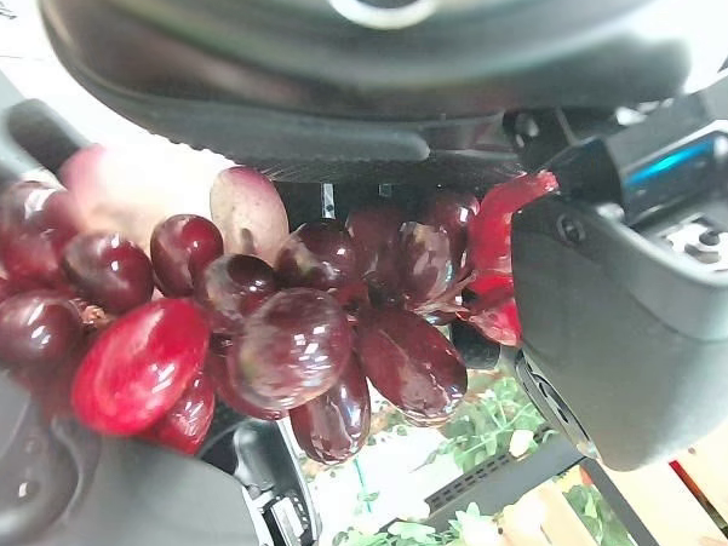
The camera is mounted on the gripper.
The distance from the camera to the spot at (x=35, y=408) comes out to 7 cm.
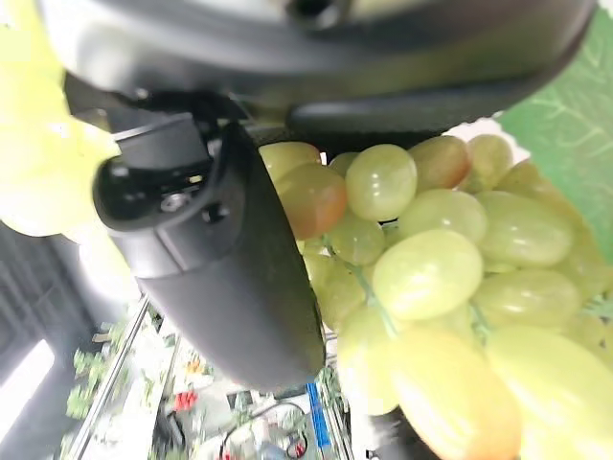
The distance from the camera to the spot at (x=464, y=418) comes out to 6 cm.
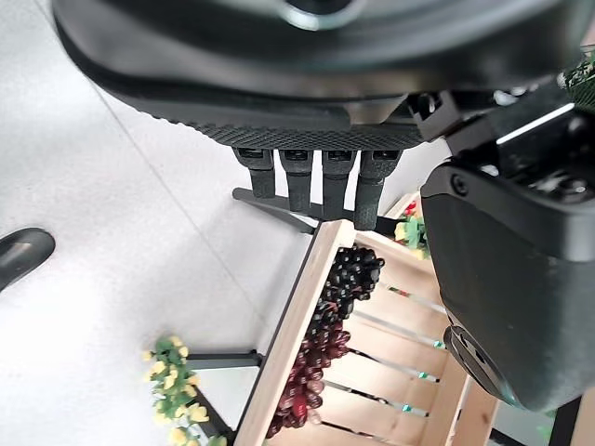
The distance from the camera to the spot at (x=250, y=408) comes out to 40 cm.
